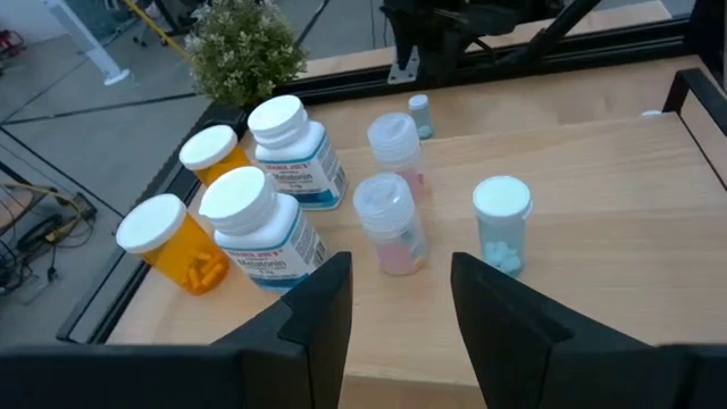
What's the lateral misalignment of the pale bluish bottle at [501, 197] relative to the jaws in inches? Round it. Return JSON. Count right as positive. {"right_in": 2}
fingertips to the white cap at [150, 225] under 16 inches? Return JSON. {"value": true}
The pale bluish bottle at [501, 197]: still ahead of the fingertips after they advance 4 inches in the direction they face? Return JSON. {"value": false}
